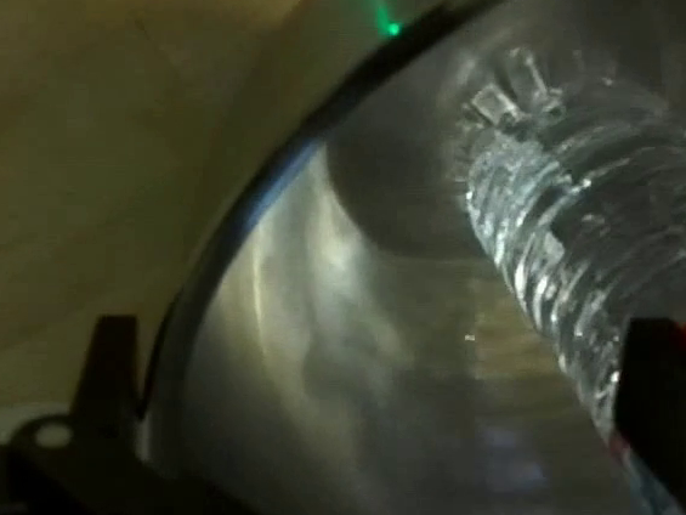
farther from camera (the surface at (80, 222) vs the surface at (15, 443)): the surface at (80, 222)
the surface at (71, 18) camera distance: 23 centimetres
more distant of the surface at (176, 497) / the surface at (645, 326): the surface at (645, 326)
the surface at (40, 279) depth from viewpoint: 28 centimetres
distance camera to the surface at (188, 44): 24 centimetres
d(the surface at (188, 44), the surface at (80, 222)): 7 centimetres
